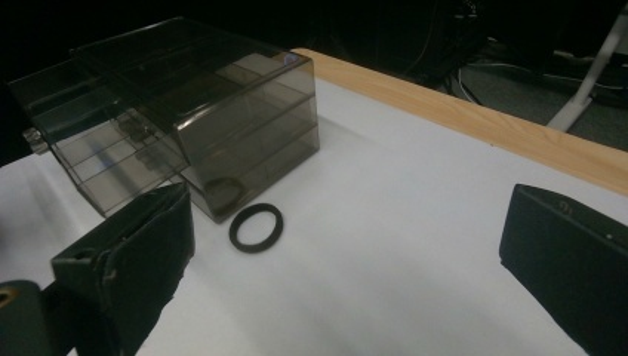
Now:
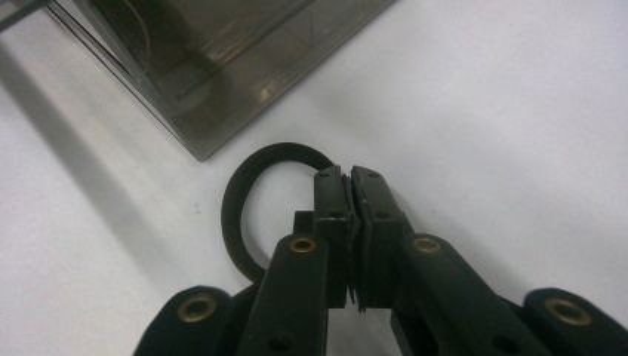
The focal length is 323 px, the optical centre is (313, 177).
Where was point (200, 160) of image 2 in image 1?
[218, 224]
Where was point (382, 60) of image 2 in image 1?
[300, 182]
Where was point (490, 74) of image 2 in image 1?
[346, 185]
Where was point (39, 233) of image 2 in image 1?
hidden
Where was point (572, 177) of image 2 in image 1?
[375, 223]
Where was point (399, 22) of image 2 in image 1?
[309, 166]
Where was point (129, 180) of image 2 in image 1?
hidden
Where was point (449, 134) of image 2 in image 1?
[324, 209]
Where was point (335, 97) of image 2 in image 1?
[277, 197]
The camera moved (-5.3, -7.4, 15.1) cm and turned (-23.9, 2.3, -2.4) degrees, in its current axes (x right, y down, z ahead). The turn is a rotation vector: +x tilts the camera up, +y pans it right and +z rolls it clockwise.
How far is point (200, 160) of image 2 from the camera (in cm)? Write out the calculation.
In image 1: (218, 224)
Lens distortion: small
With the camera's turn undone = (218, 224) rotated by (23.9, -2.3, 2.4) degrees = (201, 82)
Shift in y = 82 - 160 = -78 px
Pixels from centre = 82 - 177 = -95 px
Depth = (focal length * move down - pixels from centre * move ahead) / shift = (323 * (-7.4) - (-95) * 15.1) / (-78) = (-2390.2 - (-1434.5)) / (-78) = -955.7 / (-78) = 12.3 cm
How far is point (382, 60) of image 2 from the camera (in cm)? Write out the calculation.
In image 1: (300, 182)
Lens distortion: small
With the camera's turn undone = (300, 182) rotated by (23.9, -2.3, 2.4) degrees = (288, 39)
Shift in x = 288 - 382 = -94 px
Pixels from centre = 288 - 313 = -25 px
Depth = (focal length * move right - pixels from centre * move ahead) / shift = (323 * (-5.3) - (-25) * 15.1) / (-94) = (-1711.9 - (-377.5)) / (-94) = -1334.4 / (-94) = 14.2 cm
